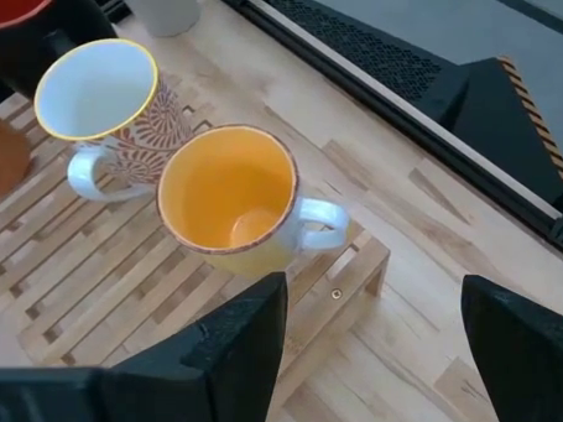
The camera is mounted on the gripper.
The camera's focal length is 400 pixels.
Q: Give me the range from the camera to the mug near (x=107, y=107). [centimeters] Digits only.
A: 29.9
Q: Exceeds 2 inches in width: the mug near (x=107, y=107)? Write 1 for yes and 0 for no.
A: 1
